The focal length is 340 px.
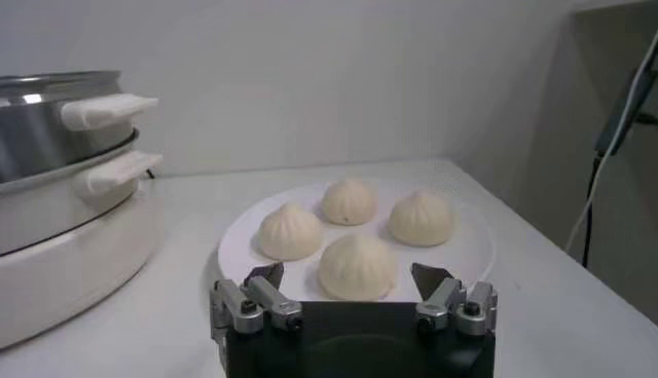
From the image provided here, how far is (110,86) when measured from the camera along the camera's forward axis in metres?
0.348

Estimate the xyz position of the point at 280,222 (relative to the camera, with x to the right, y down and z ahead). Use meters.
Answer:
(-0.060, 0.037, 0.386)

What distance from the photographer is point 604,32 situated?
0.645m

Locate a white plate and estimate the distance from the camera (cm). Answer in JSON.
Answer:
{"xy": [247, 228], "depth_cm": 43.6}

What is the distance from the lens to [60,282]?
302 mm

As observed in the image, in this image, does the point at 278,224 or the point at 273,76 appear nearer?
the point at 278,224

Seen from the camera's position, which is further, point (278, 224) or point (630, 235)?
point (630, 235)

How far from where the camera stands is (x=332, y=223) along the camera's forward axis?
475 millimetres

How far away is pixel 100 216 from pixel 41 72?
1.590 feet

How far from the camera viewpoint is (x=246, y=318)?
5.54 inches

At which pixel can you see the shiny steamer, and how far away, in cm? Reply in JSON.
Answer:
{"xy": [51, 144], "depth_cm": 28.3}

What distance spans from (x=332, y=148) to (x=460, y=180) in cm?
25.7

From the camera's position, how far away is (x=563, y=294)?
1.057 feet

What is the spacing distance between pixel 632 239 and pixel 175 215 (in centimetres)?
102.5

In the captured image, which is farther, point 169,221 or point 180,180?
point 180,180

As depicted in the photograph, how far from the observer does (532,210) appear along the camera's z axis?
0.794 metres

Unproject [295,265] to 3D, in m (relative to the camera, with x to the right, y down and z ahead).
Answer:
(-0.042, 0.086, 0.384)

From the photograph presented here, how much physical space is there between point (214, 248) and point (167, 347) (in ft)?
0.515

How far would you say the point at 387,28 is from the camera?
2.022 feet
